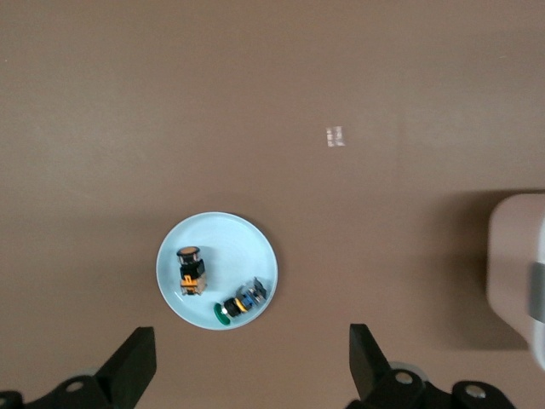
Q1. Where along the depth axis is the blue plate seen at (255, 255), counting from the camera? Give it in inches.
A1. 20.1 inches

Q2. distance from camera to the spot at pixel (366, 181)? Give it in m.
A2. 0.492 meters

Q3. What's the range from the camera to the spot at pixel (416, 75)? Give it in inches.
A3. 18.5 inches

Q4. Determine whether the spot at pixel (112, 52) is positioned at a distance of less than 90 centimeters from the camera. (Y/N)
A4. Y

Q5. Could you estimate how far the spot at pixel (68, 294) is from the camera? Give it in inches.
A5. 20.9 inches

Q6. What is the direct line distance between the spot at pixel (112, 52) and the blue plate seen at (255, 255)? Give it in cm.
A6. 36.9 centimeters

